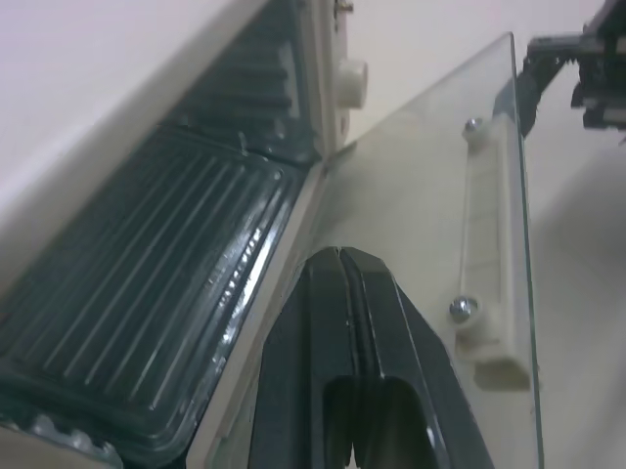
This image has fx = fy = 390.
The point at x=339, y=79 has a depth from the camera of 29 cm.
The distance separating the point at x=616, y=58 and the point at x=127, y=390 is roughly 31 cm.
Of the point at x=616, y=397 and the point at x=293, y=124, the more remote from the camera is the point at x=293, y=124.
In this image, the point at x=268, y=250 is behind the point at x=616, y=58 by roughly 7 cm.
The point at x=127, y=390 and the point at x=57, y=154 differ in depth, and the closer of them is the point at x=57, y=154.
